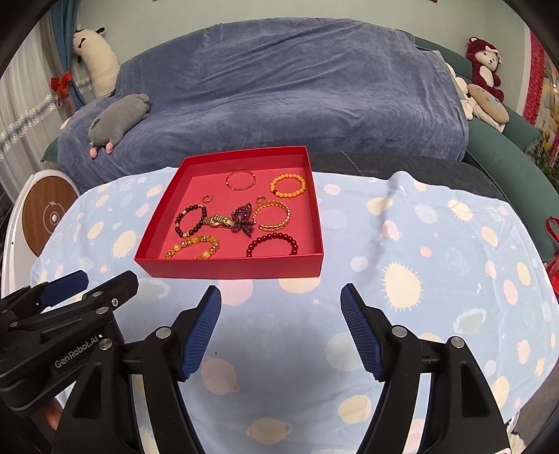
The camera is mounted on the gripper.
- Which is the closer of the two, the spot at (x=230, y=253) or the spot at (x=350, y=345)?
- The spot at (x=350, y=345).
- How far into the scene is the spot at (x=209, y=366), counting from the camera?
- About 19.6 centimeters.
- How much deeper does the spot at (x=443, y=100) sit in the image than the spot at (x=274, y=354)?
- About 55.1 centimeters.
